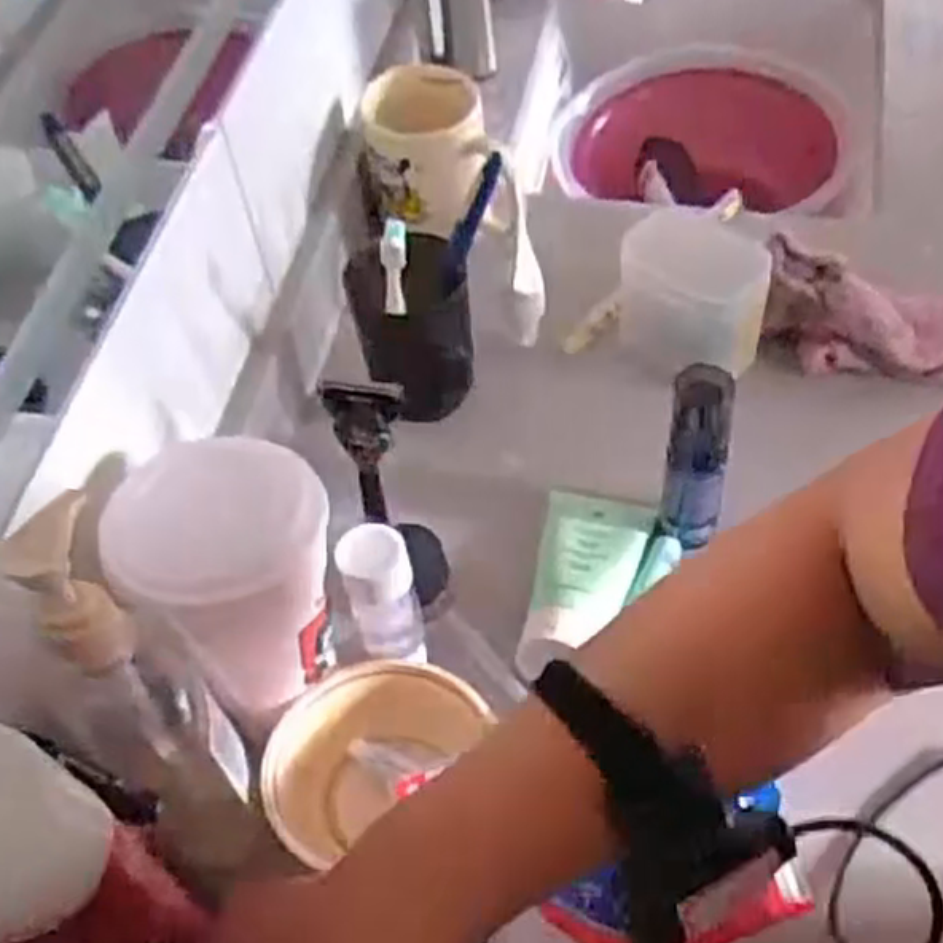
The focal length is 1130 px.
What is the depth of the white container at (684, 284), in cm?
69.6
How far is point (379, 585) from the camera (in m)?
0.542
